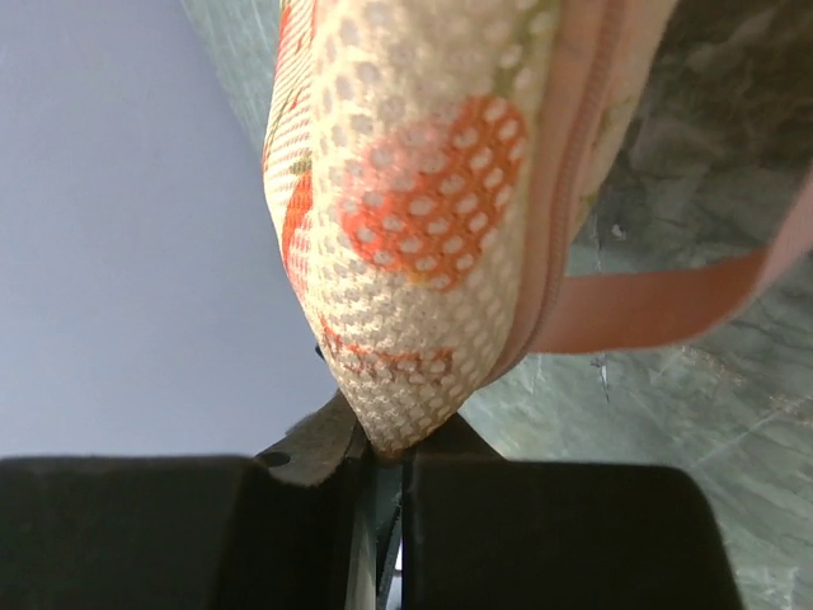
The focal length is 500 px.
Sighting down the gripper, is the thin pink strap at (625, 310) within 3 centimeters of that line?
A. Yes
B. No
B. No
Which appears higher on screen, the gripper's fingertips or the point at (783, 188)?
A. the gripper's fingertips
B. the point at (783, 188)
B. the point at (783, 188)
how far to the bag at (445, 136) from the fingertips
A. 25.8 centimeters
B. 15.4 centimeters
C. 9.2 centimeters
C. 9.2 centimeters
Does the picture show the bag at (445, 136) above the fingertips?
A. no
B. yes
B. yes
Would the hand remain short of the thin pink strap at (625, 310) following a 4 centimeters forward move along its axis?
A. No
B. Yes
A. No
